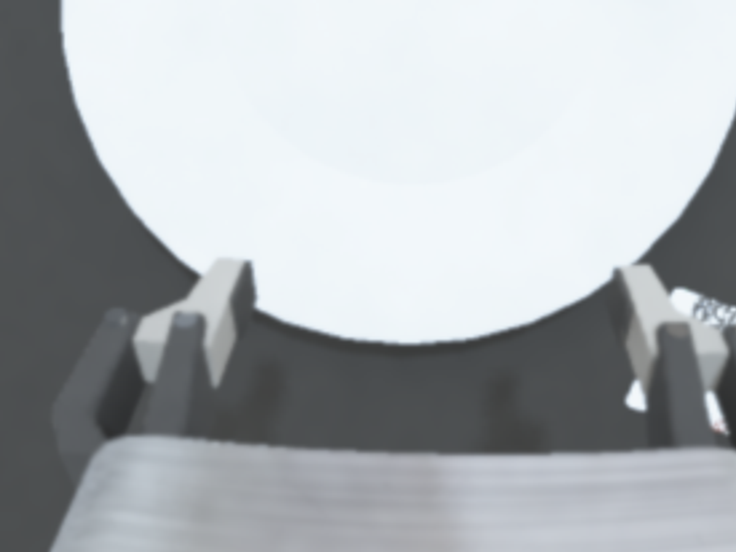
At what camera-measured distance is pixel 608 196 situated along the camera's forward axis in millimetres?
242

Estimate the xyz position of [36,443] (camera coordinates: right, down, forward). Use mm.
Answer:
(-148, 77, 283)

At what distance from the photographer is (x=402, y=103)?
0.25 metres

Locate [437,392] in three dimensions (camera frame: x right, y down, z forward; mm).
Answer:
(27, 47, 276)

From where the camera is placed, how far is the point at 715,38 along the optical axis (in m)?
0.23

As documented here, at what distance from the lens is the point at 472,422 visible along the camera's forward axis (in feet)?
0.91

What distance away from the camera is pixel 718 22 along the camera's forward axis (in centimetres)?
22.3

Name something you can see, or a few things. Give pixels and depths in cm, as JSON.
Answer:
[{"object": "plate", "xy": [408, 9], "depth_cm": 23.9}]

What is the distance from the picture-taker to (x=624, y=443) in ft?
0.93

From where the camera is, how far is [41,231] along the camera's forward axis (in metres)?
0.26

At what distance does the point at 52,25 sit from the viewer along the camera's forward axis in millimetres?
243
